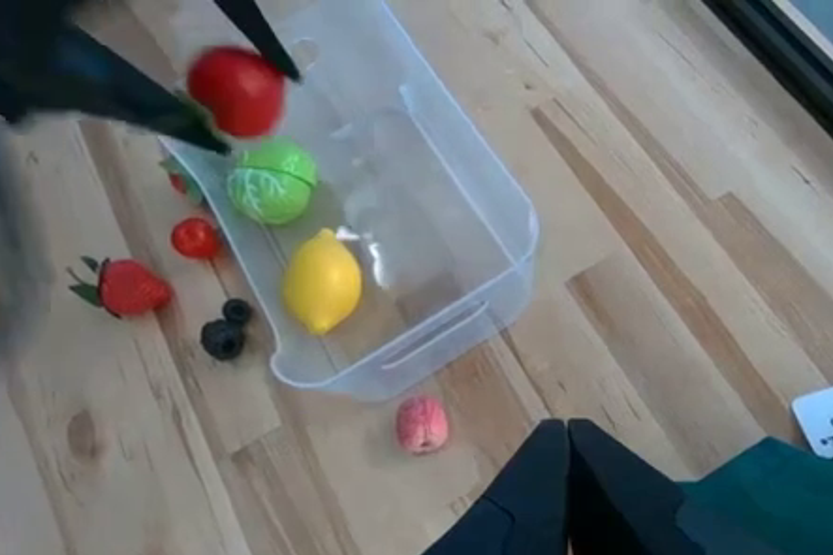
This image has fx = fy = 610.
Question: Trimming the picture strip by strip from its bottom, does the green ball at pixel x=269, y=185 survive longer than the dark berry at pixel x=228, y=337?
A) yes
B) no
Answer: A)

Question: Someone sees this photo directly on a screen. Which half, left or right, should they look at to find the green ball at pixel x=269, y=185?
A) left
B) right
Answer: A)

